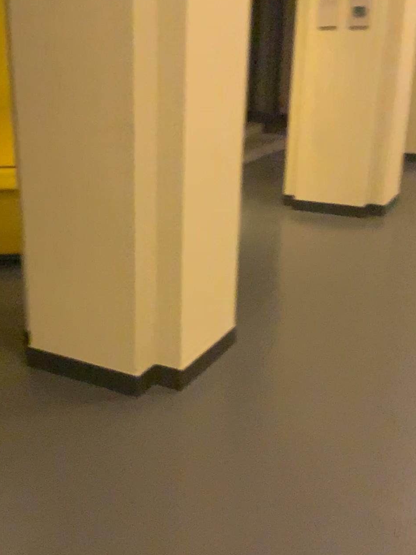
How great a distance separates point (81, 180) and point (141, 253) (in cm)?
36

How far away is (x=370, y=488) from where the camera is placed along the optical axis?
2.31 m

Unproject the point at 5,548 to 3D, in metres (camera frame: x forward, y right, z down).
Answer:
(1.97, -0.57, 0.76)

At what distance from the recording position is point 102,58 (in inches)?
96.9

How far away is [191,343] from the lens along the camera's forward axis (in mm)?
2918

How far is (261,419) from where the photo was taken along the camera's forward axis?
269 centimetres

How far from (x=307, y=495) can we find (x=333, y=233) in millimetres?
2933

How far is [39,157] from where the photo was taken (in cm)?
272

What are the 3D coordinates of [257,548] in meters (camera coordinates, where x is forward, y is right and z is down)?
(2.03, 0.14, 0.77)

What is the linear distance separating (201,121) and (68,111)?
0.49 meters

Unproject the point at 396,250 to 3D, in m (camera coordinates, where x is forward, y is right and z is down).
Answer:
(4.67, 1.22, -0.18)

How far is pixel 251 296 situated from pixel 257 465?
154cm

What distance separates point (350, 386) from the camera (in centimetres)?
296

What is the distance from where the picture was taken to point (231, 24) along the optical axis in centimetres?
279

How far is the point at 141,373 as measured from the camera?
112 inches

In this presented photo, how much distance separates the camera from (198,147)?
2.62 metres

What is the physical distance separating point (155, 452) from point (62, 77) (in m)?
1.38
